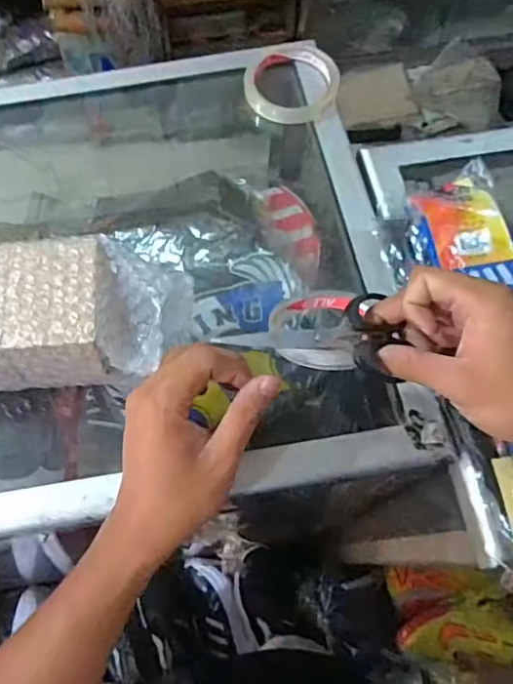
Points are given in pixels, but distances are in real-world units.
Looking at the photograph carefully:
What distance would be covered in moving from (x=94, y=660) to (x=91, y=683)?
0.017m

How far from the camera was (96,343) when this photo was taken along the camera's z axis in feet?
1.194

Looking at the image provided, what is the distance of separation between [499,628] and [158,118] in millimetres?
1860

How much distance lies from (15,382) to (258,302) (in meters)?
0.242

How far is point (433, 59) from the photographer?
180.3cm

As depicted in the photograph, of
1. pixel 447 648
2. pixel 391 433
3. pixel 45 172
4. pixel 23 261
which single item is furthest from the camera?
pixel 45 172

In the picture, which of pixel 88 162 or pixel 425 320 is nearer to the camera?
pixel 425 320

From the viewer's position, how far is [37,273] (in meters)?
0.376

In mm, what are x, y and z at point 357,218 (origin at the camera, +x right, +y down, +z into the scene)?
(86, -108, 495)

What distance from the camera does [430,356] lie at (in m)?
0.368

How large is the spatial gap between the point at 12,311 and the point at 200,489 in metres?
0.171

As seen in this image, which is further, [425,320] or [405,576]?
[405,576]

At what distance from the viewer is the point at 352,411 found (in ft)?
1.658

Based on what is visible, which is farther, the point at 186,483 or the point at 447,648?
the point at 447,648

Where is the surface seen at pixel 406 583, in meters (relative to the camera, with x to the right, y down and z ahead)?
(0.250, 0.409, 1.002)

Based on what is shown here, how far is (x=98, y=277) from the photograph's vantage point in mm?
380

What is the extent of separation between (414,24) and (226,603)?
5.613 feet

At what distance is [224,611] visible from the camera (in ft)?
3.412

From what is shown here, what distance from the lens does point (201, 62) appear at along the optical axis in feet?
1.904

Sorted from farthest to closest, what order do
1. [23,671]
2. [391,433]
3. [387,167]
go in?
[387,167] → [391,433] → [23,671]

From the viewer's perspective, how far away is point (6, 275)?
0.375 metres

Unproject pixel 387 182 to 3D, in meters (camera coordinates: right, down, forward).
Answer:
(0.121, -0.149, 0.533)

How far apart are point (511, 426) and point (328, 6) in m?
1.731
